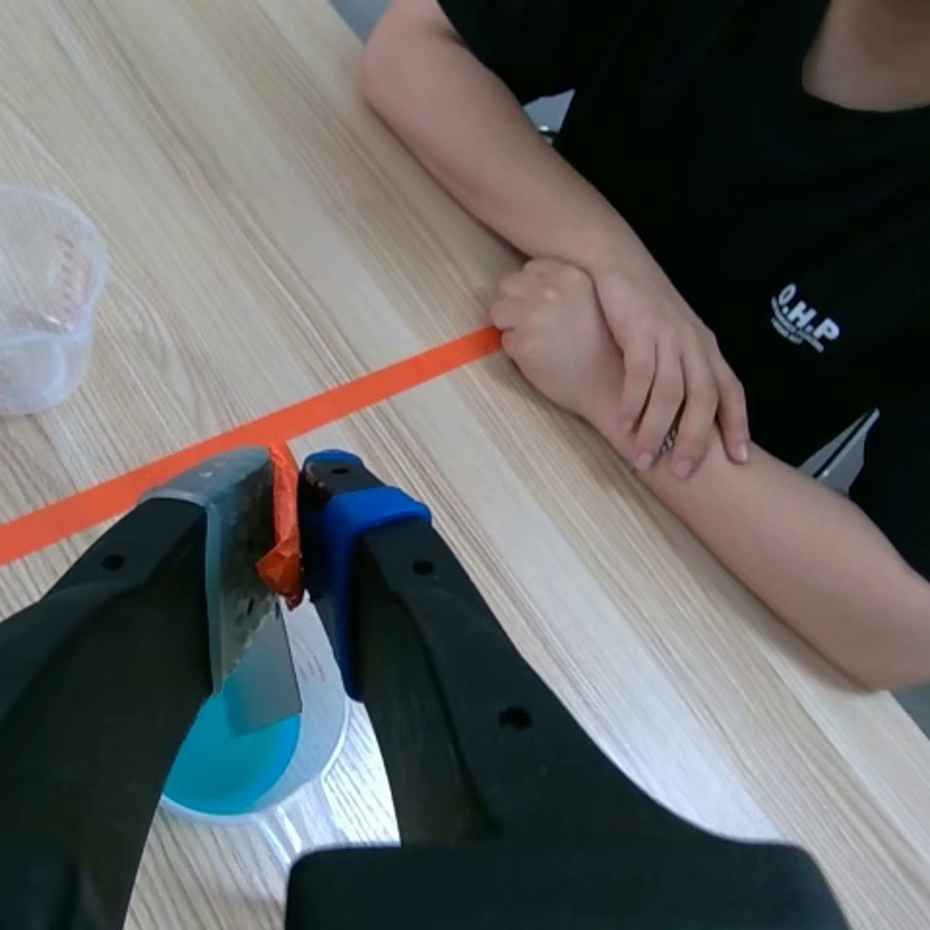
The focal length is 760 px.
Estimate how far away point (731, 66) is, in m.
0.48
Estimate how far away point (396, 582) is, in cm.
8.7
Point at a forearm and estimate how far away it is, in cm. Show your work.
Position in the image: (789, 537)
Opposite edges: (772, 605), (857, 510)
Apparent span = √((857 − 772)² + (605 − 510)²) = 127 px
Real span ≈ 7.9 cm
Depth = focal length × real span / apparent span = 760 × 7.9 / 127 = 47.3 cm
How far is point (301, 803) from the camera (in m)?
0.36
